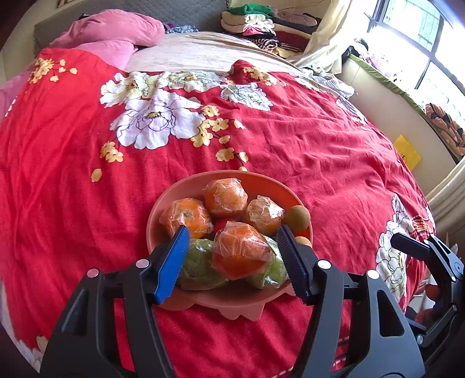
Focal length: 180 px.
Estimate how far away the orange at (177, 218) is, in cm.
15.9
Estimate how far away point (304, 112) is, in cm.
33.6
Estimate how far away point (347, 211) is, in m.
0.194
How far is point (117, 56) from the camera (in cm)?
33.5
